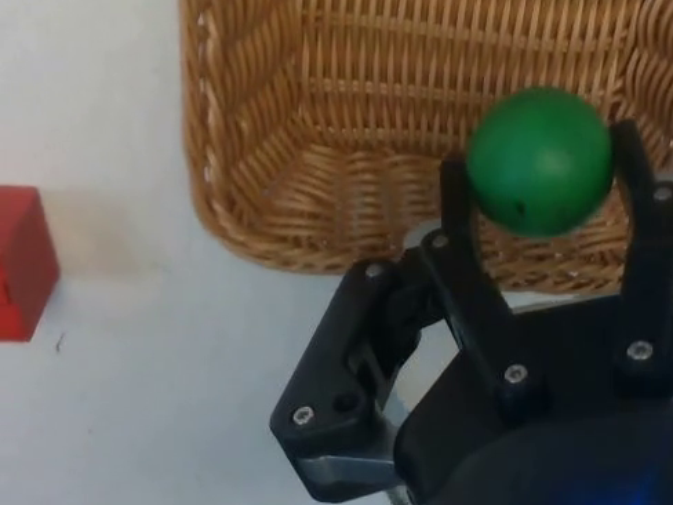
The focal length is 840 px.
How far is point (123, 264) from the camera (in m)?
0.404
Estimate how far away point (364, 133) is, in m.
0.347
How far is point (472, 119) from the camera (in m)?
0.343
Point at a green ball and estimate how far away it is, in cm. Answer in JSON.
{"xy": [538, 159], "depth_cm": 19.7}
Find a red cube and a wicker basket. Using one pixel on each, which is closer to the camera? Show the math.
Red cube: pixel (21, 262), depth ≈ 35.8 cm
Wicker basket: pixel (262, 104), depth ≈ 31.1 cm
Depths: 31.1 < 35.8
Closer to the camera: wicker basket
